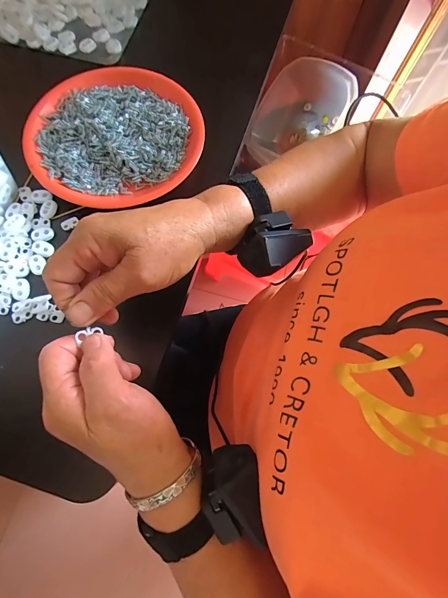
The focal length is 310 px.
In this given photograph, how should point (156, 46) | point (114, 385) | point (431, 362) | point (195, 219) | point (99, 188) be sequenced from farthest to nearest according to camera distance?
point (156, 46) → point (99, 188) → point (195, 219) → point (114, 385) → point (431, 362)

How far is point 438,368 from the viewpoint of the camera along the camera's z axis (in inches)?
5.65

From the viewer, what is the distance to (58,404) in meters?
0.183

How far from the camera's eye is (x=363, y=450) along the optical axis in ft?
0.502

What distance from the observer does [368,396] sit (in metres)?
0.161

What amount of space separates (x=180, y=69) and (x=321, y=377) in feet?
2.850

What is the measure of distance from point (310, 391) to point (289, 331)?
0.156ft

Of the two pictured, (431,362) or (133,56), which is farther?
(133,56)

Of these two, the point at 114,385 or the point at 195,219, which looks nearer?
the point at 114,385

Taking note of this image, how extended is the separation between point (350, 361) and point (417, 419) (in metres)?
0.041

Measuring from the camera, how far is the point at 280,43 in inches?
26.12

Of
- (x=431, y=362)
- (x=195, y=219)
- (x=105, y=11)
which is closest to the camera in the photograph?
(x=431, y=362)

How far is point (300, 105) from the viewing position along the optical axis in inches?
27.47

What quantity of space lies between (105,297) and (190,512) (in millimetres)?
149

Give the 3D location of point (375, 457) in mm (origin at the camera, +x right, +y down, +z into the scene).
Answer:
(73, 77, 149)

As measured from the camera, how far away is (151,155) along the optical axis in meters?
0.349

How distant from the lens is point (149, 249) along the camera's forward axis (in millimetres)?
204

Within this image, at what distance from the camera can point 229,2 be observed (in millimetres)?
595

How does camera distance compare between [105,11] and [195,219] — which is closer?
[195,219]

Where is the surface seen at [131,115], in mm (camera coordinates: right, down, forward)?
(-108, -213, 356)

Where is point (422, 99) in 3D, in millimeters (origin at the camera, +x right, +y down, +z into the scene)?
(468, -468, 722)

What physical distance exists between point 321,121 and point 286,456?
70.3 cm

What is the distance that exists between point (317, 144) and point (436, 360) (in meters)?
0.227
